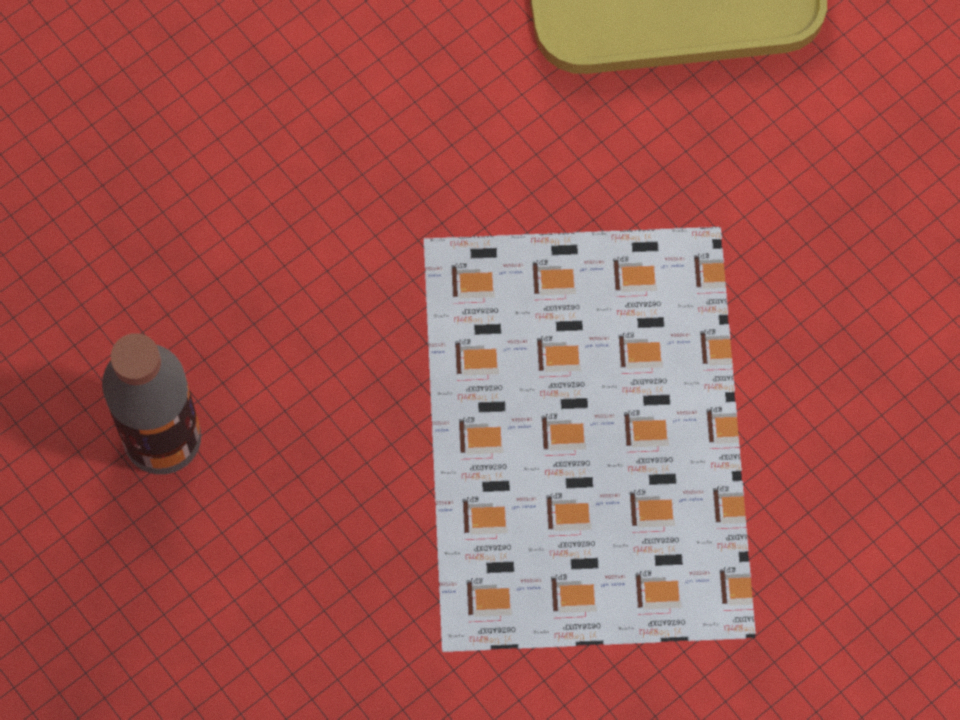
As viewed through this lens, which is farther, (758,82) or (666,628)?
(758,82)

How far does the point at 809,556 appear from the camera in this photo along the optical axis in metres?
1.743

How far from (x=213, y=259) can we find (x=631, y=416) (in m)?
0.313

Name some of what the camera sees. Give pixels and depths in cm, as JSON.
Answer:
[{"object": "bottle", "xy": [151, 405], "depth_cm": 163.4}]

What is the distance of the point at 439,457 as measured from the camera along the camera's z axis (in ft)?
5.779

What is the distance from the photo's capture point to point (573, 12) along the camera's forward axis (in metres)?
1.871

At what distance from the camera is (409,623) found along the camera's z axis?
67.84 inches

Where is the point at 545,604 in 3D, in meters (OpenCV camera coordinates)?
(0.044, 0.164, 1.729)

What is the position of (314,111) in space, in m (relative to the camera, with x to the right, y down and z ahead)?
(-0.119, -0.178, 1.846)

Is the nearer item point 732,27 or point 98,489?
point 98,489

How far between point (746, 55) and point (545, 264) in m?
0.219

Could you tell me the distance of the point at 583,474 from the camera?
5.771ft

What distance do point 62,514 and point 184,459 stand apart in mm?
91

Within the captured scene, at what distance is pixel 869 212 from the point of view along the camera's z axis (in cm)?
182.6

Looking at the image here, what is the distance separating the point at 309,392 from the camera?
5.826ft

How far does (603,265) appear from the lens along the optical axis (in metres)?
1.810

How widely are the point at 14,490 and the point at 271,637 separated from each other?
20.4cm
